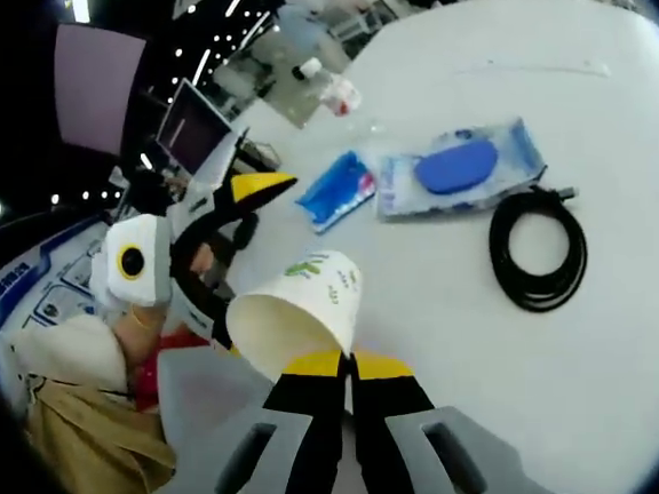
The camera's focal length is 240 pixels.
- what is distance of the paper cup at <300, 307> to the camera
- approximately 10.9 centimetres
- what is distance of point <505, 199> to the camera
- approximately 19.0 centimetres
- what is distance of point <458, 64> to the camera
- approximately 32.6 centimetres
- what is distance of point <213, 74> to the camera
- approximately 357.1 centimetres
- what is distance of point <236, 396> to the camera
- approximately 26.3 centimetres
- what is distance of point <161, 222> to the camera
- approximately 17.3 centimetres
